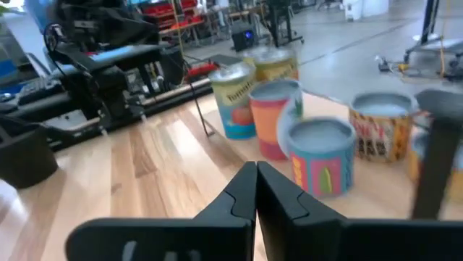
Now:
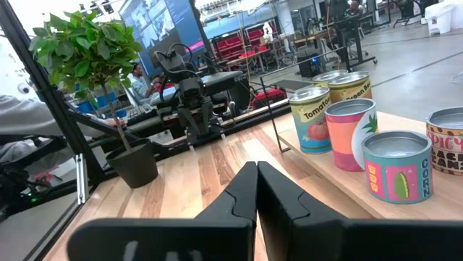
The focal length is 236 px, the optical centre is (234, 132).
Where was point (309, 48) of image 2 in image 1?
[244, 23]
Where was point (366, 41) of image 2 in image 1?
[295, 21]
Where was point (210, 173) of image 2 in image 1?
[125, 164]
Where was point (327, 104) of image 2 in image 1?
[252, 85]
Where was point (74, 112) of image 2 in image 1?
out of view
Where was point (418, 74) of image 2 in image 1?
[337, 55]
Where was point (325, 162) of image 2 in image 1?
[249, 150]
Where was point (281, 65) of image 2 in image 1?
[215, 39]
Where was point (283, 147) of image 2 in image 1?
[208, 131]
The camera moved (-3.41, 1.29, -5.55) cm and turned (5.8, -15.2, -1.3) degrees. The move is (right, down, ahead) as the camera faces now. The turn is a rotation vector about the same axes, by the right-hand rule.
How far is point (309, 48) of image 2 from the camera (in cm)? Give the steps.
Same point in image 1: (244, 23)
Lens distortion: small
Corrected for the turn = (244, 23) rotated by (-5.8, 15.2, 1.3) degrees = (310, 47)
Parallax in x = 310 - 309 = 1 px, too small to triangulate
Estimated depth ~ 441.9 cm
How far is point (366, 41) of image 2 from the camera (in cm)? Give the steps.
Same point in image 1: (295, 21)
Lens distortion: small
Corrected for the turn = (295, 21) rotated by (-5.8, 15.2, 1.3) degrees = (367, 41)
Parallax in x = 367 - 366 = 1 px, too small to triangulate
Estimated depth ~ 496.6 cm
